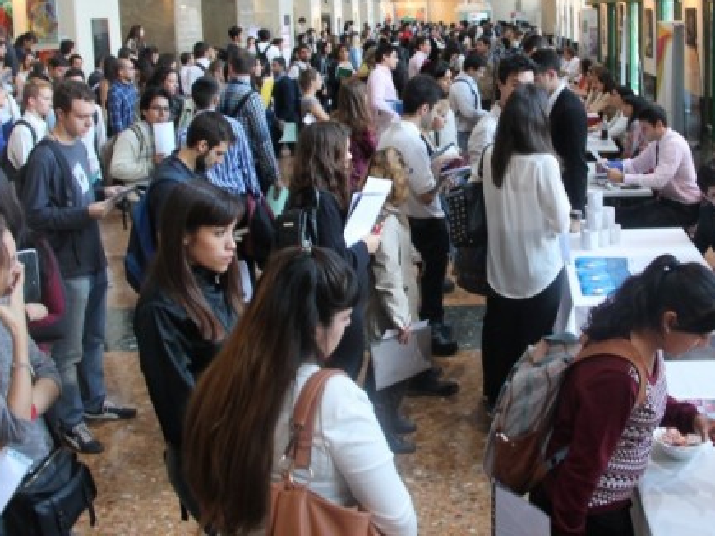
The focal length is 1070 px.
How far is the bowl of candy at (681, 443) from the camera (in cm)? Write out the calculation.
Edges: (654, 434), (702, 447)
Real span ≈ 14.3 cm
Span in pixels = √((702 - 654)² + (447 - 434)²) = 50 px
Depth = focal length × real span / span in pixels = 1070 × 14.3 / 50 = 306.0 cm
